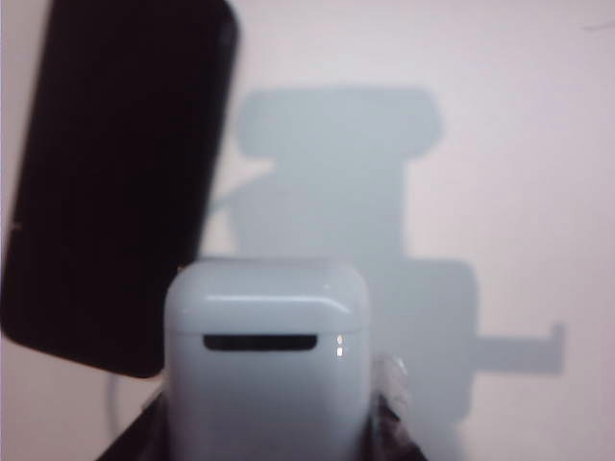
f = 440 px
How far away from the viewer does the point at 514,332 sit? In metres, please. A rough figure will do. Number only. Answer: 0.18
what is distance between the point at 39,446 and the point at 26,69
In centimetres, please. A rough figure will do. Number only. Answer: 17
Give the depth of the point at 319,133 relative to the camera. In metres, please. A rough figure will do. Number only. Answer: 0.18
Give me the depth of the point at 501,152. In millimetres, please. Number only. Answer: 177
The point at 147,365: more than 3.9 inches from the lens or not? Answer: Yes.
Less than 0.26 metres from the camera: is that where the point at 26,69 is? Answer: Yes.
